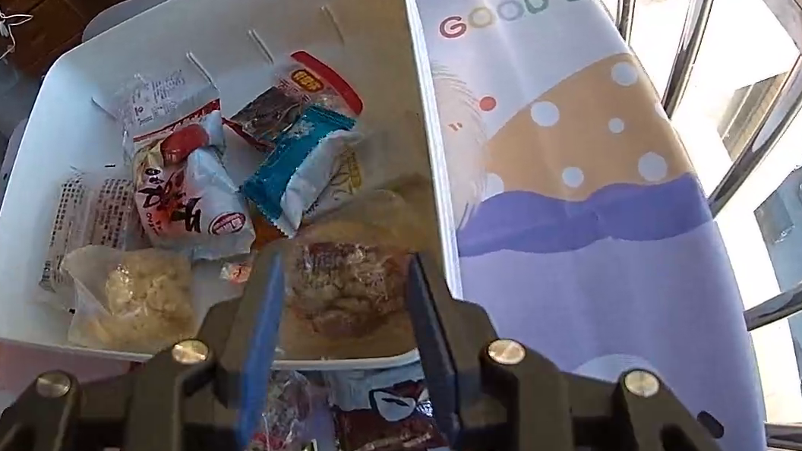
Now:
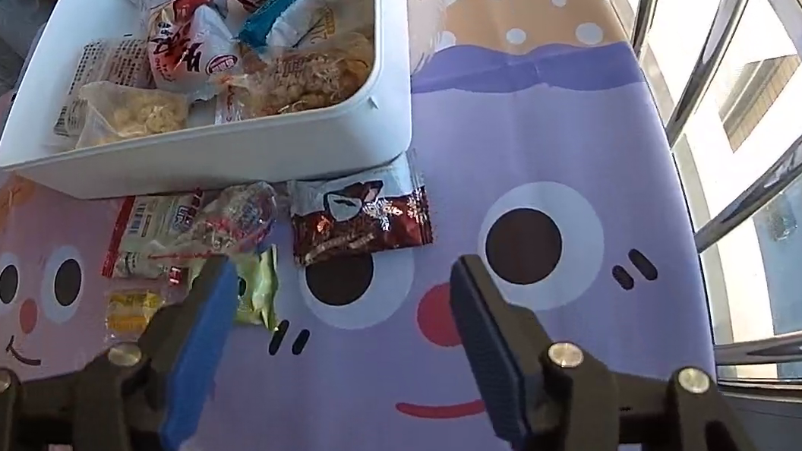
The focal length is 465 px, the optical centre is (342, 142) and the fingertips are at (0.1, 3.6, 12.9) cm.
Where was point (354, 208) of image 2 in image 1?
[407, 408]
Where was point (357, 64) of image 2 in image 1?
[405, 258]
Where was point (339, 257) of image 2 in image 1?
out of view
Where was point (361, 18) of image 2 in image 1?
[391, 167]
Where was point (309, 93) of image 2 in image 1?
[348, 297]
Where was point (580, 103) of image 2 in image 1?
[648, 257]
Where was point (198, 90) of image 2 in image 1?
[200, 247]
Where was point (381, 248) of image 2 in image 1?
[438, 445]
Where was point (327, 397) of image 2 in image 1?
out of view
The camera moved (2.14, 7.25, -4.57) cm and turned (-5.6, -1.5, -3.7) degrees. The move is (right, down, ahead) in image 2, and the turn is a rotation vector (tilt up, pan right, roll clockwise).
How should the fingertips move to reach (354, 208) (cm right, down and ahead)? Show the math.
Match in image 1: (407, 408)
Lens distortion: too large to triangulate
Depth by eye: about 24.8 cm
Right of the camera = (x - centre x) * depth / focal length = (354 - 342) * 24.8 / 465 = 0.6 cm
Down from the camera = (y - centre y) * depth / focal length = (208 - 142) * 24.8 / 465 = 3.5 cm
From the fingertips = (right, down, depth) - fingertips = (0.6, 3.5, 24.8) - (0.1, 3.6, 12.9) = (0.5, -0.1, 11.9) cm
If I closed now, would that point be between the fingertips? no
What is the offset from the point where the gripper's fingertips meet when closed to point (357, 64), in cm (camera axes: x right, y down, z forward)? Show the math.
Match in image 1: (405, 258)
Lens distortion: small
Without the rotation = (405, 258) rotated by (5.6, 1.5, 3.7) degrees = (410, 215)
Disparity in y = 215 - 64 = 151 px
Pixels from centre = 215 - 142 = 73 px
Depth = (focal length * move down - pixels from centre * move ahead) / disparity = (465 * 7.25 - 73 * (-4.57)) / 151 = (3371.25 - (-333.61)) / 151 = 3704.86 / 151 = 24.5 cm
Right of the camera = (x - centre x) * depth / focal length = (357 - 342) * 24.5 / 465 = 0.8 cm
Down from the camera = (y - centre y) * depth / focal length = (64 - 142) * 24.5 / 465 = -4.1 cm
From the fingertips = (right, down, depth) - fingertips = (0.8, -4.1, 24.5) - (0.1, 3.6, 12.9) = (0.7, -7.7, 11.6) cm
If I closed now, would that point be between the fingertips? no
